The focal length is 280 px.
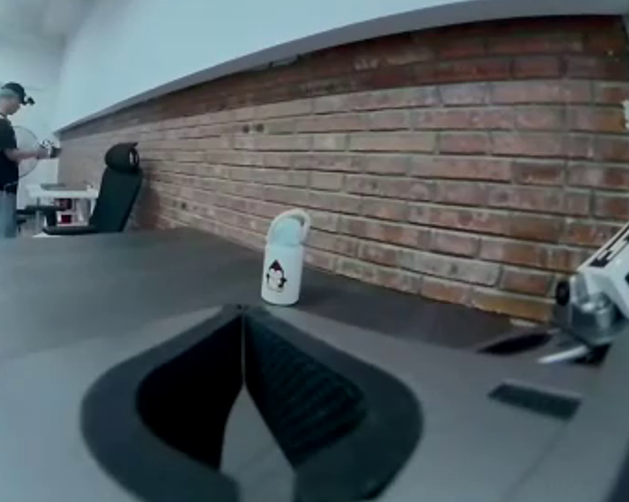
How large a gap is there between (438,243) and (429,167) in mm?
185

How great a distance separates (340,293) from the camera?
72.3 cm

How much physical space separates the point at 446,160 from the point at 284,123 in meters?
0.514

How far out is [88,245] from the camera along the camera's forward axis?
72.8 cm

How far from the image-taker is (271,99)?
0.870m

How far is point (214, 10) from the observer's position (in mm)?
757

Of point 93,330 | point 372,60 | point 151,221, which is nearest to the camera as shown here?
point 93,330

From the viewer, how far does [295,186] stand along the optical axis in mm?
883

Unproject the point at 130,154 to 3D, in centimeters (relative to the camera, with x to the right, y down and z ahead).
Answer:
(-98.6, -48.5, 123.3)

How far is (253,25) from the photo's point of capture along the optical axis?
0.683 m

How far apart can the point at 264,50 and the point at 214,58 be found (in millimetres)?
252

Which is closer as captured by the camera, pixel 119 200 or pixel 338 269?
pixel 338 269

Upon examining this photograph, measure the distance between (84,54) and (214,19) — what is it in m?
2.467

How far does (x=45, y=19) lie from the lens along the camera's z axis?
1.837 m

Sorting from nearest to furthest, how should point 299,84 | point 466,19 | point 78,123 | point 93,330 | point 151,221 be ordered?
point 93,330 < point 466,19 < point 299,84 < point 151,221 < point 78,123

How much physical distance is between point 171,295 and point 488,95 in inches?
33.35

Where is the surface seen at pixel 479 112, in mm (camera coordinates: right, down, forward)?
(403, -295, 582)

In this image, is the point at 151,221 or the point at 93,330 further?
the point at 151,221

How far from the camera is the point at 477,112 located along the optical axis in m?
0.584

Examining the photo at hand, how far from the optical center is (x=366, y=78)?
694 mm

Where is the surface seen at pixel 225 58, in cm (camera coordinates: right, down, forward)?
(-28.6, -65.6, 77.1)

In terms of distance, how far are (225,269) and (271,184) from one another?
339mm

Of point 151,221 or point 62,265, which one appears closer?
point 62,265
